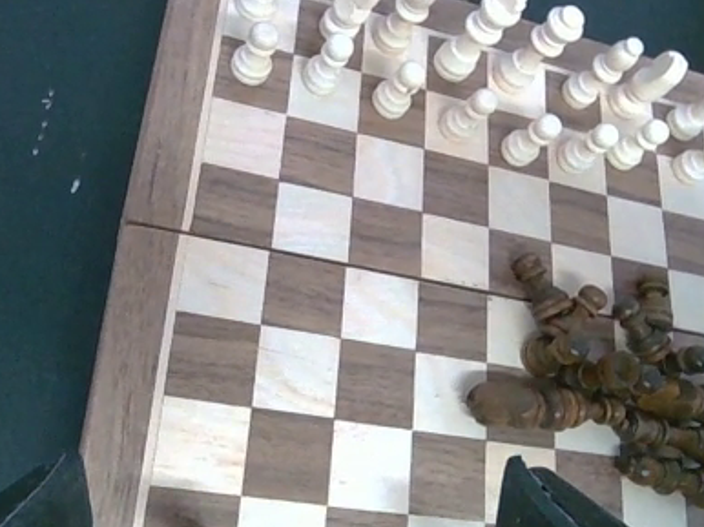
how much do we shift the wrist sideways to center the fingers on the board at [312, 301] 0.4 centimetres right
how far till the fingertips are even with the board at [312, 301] 16.2 centimetres
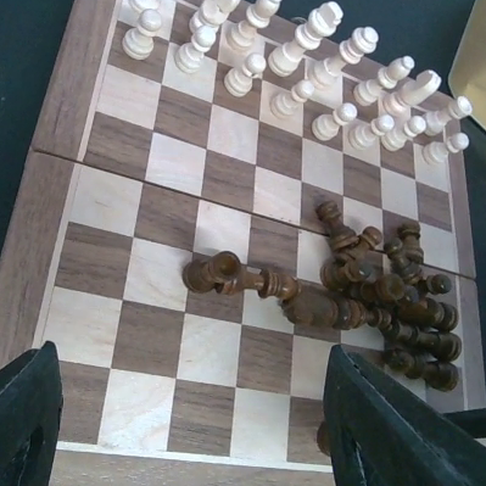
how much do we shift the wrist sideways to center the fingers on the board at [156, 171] 2.1 centimetres left
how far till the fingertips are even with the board 15.3 centimetres
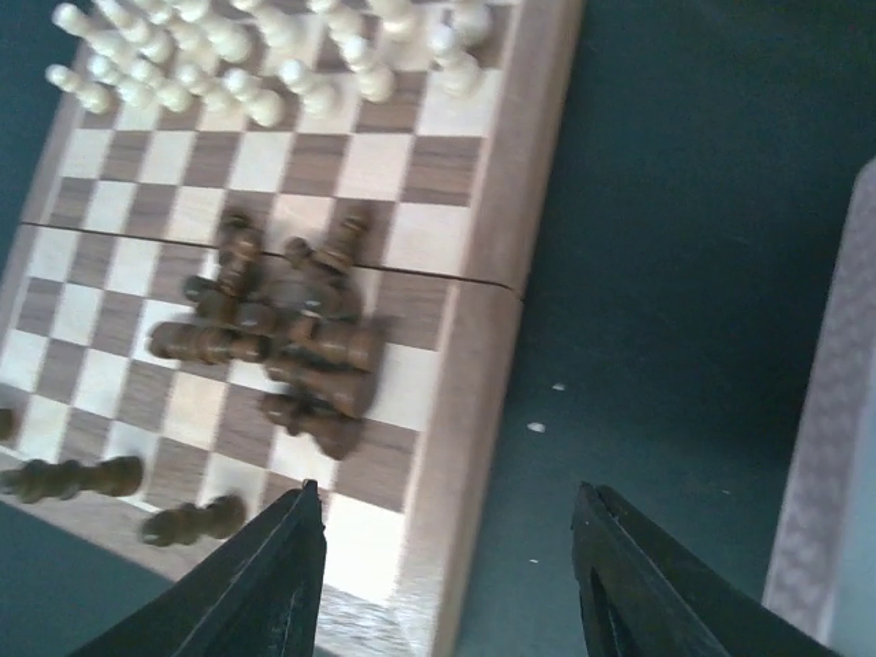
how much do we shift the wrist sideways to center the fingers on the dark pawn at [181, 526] 9.2 centimetres left
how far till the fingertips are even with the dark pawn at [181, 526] 6.5 centimetres
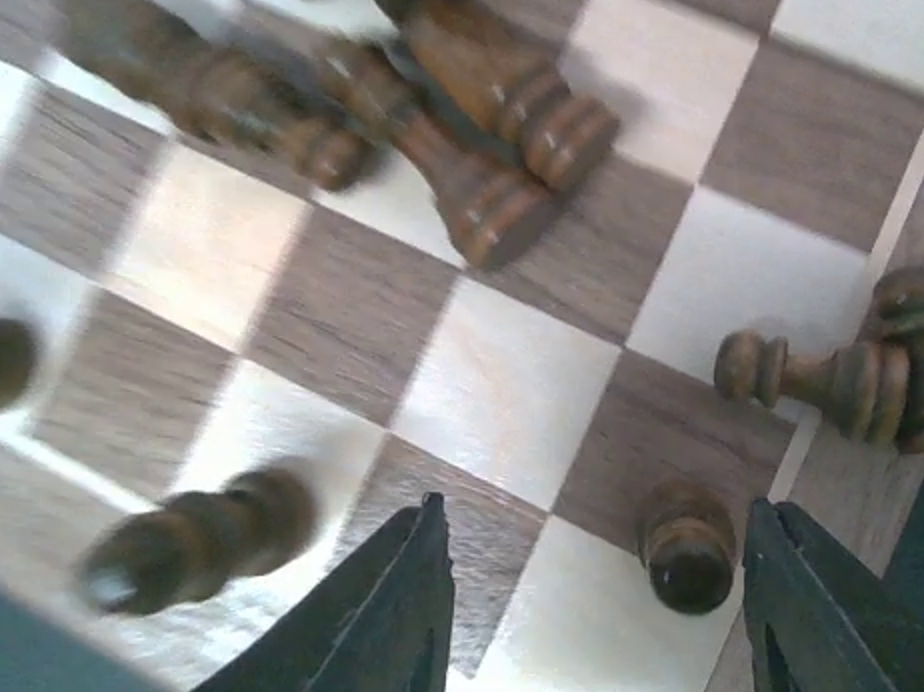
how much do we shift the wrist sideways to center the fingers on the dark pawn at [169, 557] 5.4 centimetres left
